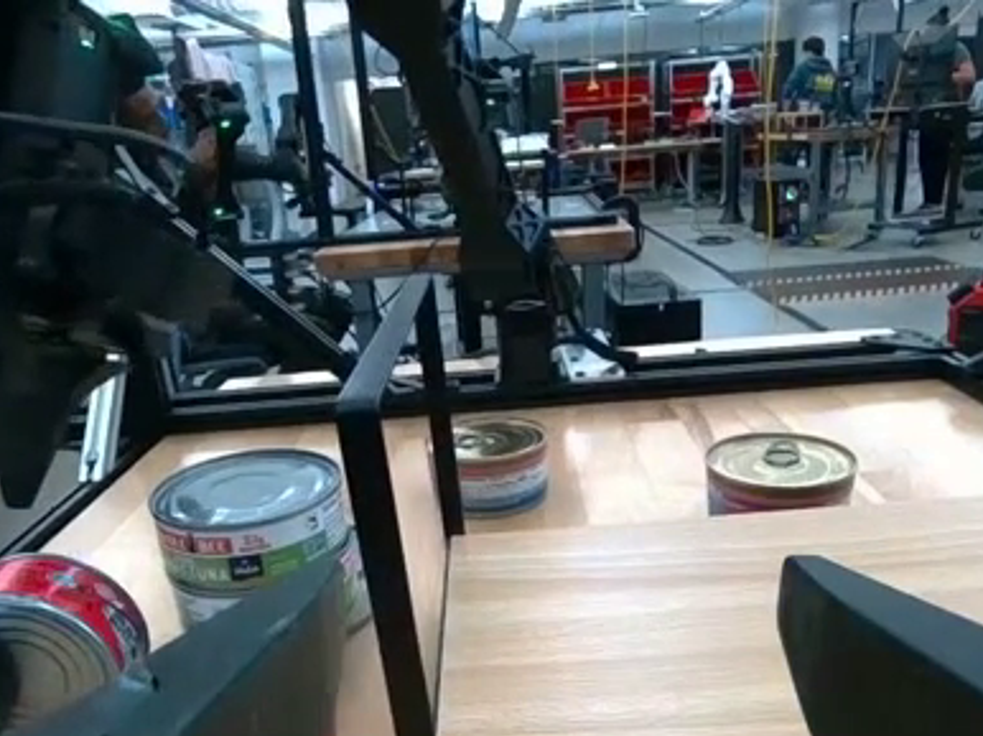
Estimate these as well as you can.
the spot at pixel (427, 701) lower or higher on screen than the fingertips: Lower
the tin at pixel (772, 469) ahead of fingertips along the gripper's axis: 35.2 centimeters
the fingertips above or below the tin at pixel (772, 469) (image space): Below
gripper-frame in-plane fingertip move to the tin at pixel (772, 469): Right by 15.5 centimeters / down by 11.8 centimeters
